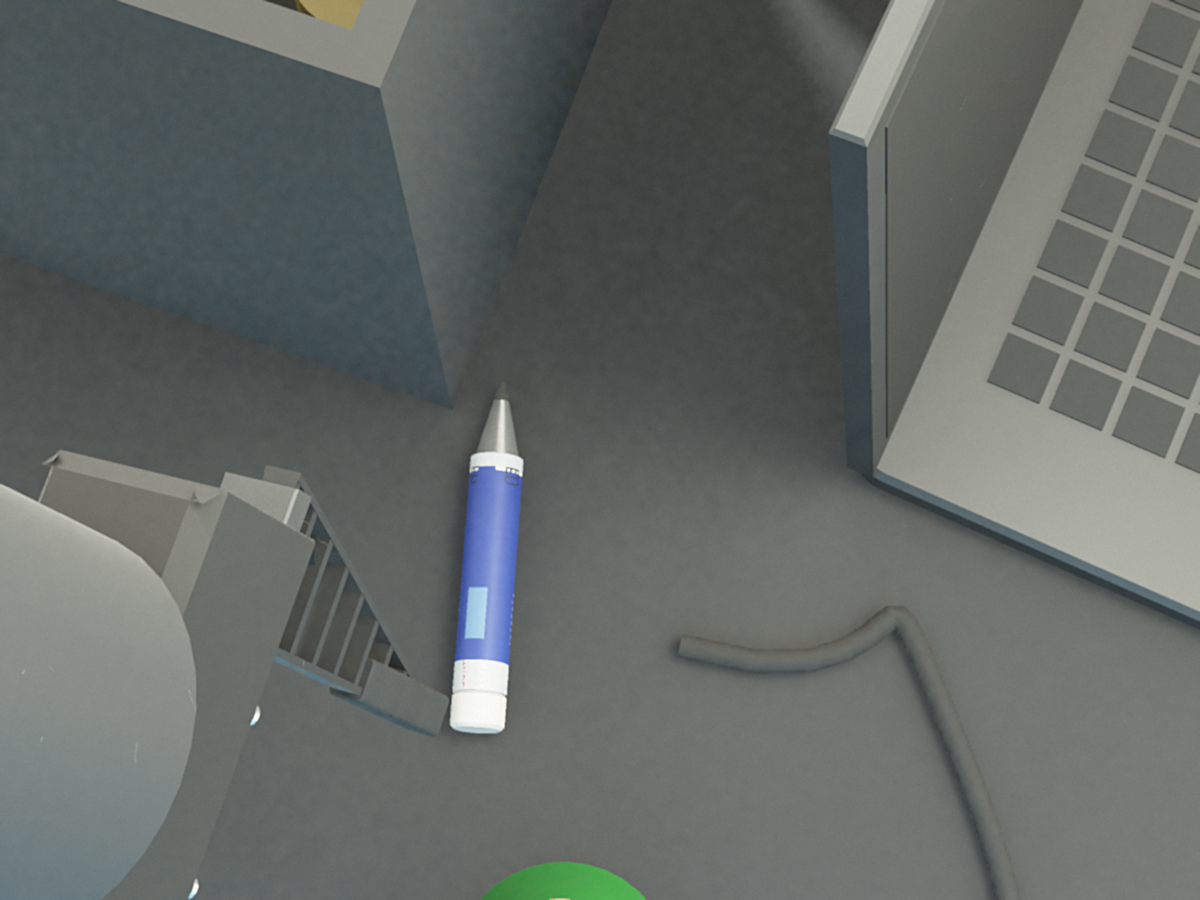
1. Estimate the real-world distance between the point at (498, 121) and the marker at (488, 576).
Roughly 129mm
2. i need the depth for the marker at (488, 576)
Roughly 608mm
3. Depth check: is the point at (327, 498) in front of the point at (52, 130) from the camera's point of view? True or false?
False
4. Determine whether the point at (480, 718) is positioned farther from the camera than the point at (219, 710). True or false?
True
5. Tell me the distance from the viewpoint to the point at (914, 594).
Roughly 622mm
